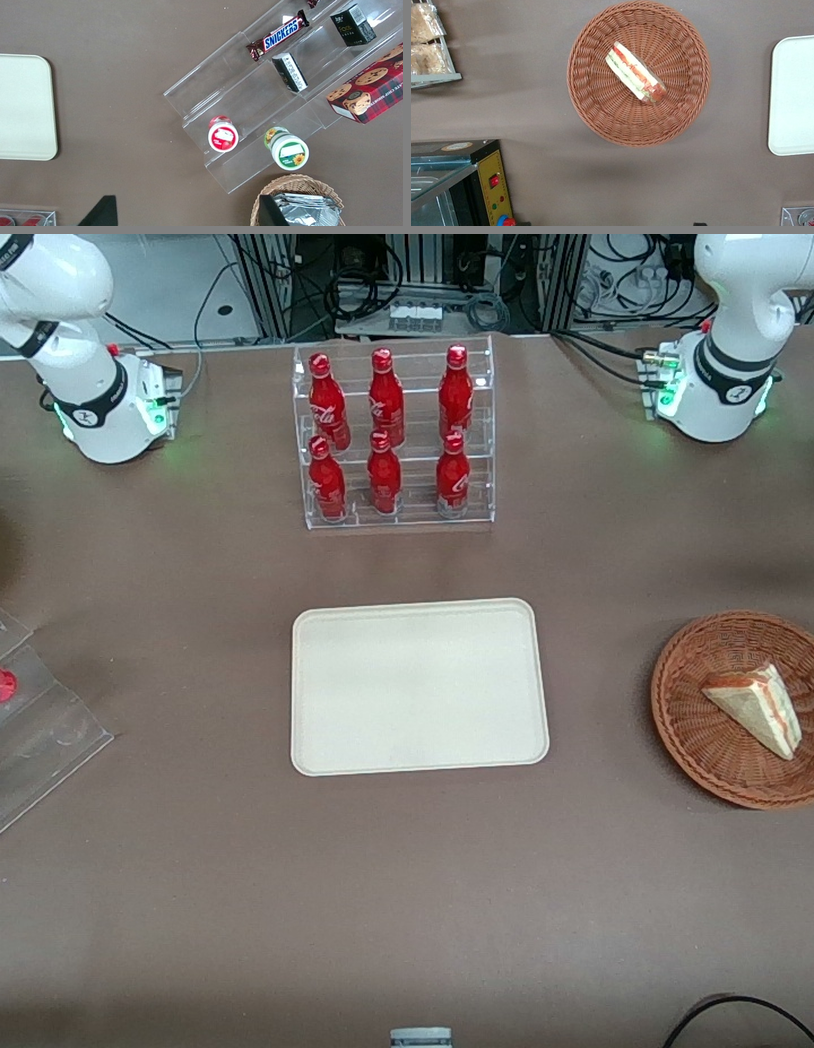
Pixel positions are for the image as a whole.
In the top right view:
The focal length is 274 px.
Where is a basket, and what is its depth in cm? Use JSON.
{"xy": [612, 116], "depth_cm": 62.4}
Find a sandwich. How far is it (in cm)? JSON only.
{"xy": [634, 73], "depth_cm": 50.9}
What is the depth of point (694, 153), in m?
0.66
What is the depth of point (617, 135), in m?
0.60
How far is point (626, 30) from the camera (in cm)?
57.4
